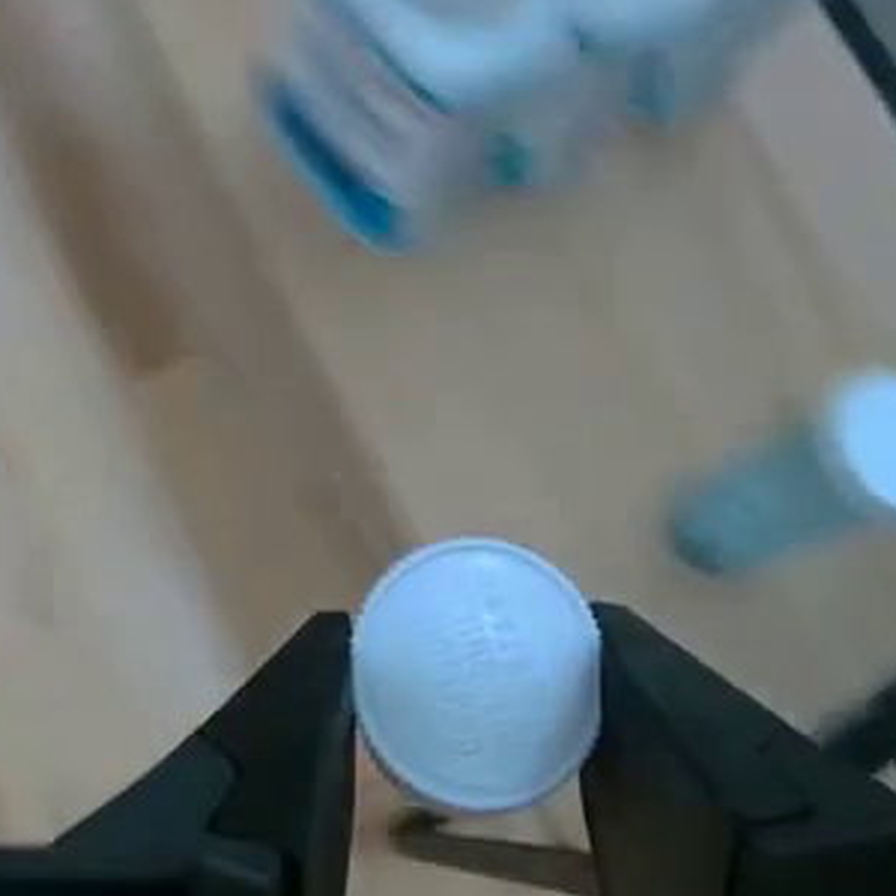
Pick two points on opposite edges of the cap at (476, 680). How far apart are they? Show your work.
Physical size: about 2.7 cm
Edge pixels: (476, 539), (476, 813)
Size in the image = 813 - 539 = 274 px
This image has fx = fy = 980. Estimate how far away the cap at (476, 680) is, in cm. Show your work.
Distance from the camera = focal length * physical size / size in the image = 980 * 2.7 / 274 = 9.7 cm
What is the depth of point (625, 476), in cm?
36.9
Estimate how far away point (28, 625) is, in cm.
34.8
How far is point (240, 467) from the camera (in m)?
0.385
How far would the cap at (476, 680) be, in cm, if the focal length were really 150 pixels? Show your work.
Distance from the camera = focal length * physical size / size in the image = 150 * 2.7 / 274 = 1.5 cm
